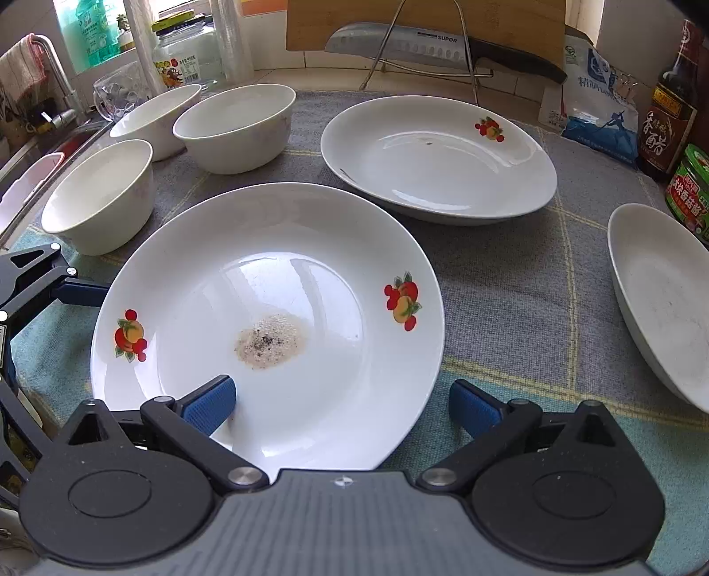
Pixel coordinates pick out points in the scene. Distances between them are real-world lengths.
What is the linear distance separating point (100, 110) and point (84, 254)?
1.259ft

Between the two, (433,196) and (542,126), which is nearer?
(433,196)

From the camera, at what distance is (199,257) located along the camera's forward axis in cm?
19.0

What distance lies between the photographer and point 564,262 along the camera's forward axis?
0.192 m

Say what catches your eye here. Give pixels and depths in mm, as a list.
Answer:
- grey-and-teal checked cloth (509, 287): 183 mm

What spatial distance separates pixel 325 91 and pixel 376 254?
29.9cm

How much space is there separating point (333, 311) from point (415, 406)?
0.238 ft

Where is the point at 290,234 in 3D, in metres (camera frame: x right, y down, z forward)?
(-0.031, -0.042, 0.195)

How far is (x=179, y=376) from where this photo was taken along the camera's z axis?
15.7 cm

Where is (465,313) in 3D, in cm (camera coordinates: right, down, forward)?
(6.8, 0.5, 17.5)

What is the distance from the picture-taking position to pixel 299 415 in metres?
0.145

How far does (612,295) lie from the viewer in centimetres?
17.5

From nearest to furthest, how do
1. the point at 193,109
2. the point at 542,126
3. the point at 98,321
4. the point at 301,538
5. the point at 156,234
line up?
1. the point at 301,538
2. the point at 98,321
3. the point at 156,234
4. the point at 193,109
5. the point at 542,126

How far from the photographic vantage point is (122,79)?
1.043 feet

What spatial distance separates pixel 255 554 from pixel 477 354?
0.499ft

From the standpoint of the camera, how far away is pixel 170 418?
7.7 centimetres

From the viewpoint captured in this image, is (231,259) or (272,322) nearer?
(272,322)

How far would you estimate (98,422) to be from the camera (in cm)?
7.1
